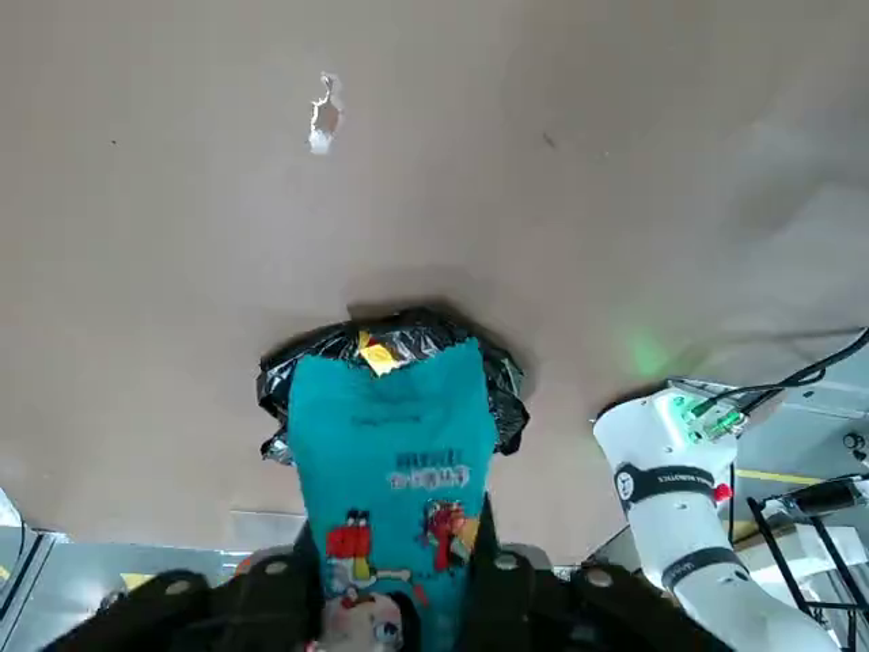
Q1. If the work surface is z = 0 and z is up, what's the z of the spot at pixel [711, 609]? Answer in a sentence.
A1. Its height is 28.8 centimeters.

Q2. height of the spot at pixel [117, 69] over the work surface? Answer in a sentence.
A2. It's 0.0 centimeters up.

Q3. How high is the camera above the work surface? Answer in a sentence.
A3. It's 45.8 centimeters up.

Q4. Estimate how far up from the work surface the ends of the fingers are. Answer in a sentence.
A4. I'd estimate 38.7 centimeters.

